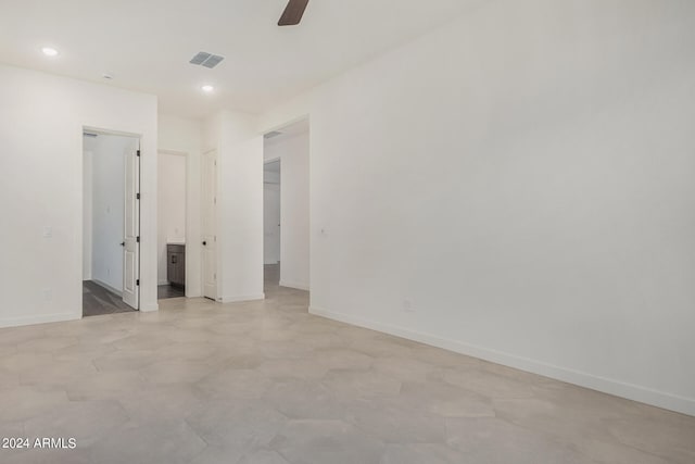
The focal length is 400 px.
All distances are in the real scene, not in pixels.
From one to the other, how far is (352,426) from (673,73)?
2901mm

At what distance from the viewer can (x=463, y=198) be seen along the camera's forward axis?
362cm

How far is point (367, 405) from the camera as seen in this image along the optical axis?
2492 millimetres

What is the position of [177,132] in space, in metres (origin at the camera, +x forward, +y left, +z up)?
(6.71, 2.87, 1.69)

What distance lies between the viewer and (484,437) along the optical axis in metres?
2.10

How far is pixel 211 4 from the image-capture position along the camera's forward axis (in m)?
3.41

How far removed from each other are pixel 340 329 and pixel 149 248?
3.05 meters

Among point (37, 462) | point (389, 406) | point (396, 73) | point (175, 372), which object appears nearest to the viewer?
point (37, 462)

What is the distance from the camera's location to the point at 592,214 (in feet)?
9.20

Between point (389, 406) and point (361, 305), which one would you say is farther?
point (361, 305)

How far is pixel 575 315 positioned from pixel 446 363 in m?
1.06

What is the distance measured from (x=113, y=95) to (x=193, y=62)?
1.57 metres

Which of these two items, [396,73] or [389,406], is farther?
[396,73]

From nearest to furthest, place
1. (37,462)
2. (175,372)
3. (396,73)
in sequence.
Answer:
(37,462) < (175,372) < (396,73)

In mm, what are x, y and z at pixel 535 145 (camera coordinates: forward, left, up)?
(3117, -1478, 681)

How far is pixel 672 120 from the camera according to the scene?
2.49 m

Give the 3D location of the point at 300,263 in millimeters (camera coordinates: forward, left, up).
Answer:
(7980, 948, -632)

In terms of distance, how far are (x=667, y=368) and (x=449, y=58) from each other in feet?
9.82

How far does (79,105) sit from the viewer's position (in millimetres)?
5062

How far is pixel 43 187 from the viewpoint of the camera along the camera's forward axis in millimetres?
4805

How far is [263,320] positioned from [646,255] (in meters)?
3.97

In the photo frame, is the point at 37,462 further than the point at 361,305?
No

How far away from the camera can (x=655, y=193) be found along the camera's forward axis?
8.36 ft
